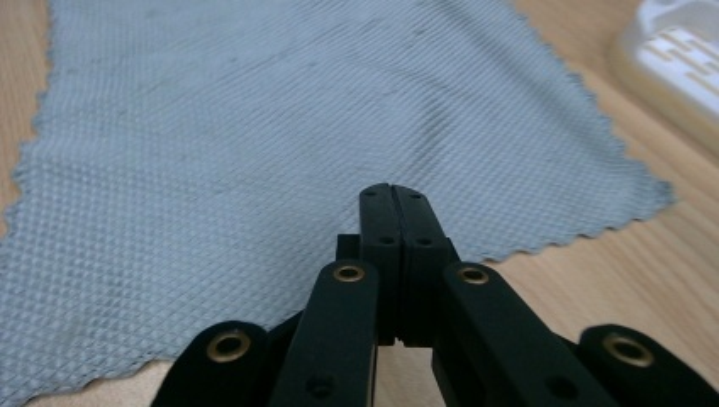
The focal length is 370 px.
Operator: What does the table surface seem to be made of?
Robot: Light wood or wood-look laminate
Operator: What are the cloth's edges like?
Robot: Zigzag, like pinking-shear cuts
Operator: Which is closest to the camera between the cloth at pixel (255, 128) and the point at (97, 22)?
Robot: The cloth at pixel (255, 128).
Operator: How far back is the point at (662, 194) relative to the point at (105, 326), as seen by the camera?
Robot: Approximately 0.040 m.
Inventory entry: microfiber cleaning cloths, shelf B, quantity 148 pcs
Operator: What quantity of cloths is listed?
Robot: 148 pcs
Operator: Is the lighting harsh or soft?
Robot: Soft and fairly dim
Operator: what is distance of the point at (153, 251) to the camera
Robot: Approximately 0.121 m.
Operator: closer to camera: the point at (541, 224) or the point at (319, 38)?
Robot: The point at (541, 224).
